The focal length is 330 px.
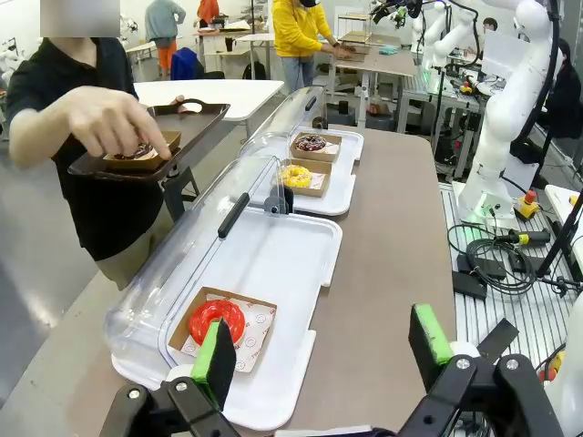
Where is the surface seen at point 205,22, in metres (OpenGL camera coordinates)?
(-1.021, 2.605, -3.600)

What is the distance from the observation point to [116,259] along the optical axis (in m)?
0.716

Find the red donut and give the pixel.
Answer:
(216, 321)

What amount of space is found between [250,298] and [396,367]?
28.0 centimetres

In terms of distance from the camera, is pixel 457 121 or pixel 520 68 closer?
pixel 520 68

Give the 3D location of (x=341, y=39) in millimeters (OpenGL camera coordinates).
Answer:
(426, 1416, -2221)

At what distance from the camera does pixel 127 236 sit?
2.332 ft

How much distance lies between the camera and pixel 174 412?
0.282 feet

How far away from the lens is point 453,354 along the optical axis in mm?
91

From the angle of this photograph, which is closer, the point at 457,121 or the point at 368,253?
the point at 368,253

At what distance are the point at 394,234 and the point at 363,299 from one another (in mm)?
223

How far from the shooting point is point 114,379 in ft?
1.419

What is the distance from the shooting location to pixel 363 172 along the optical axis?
0.955m

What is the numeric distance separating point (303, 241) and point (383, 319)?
0.771ft

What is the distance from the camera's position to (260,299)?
0.579 meters

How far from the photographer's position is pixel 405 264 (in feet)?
2.247

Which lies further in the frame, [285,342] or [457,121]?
[457,121]

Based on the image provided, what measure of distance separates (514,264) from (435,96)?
174.0 cm
